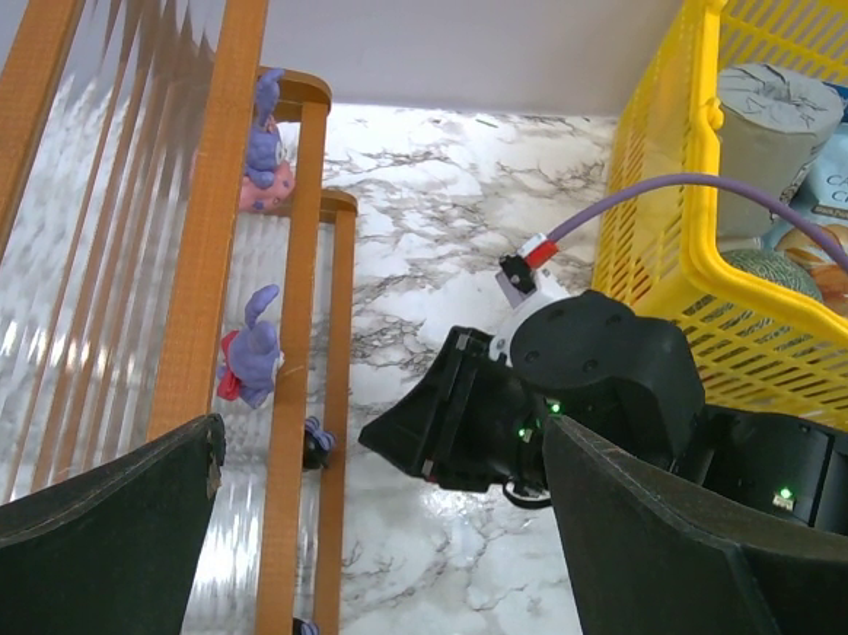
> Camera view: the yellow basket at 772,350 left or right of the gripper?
Right
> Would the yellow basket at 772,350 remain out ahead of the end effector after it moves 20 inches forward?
No
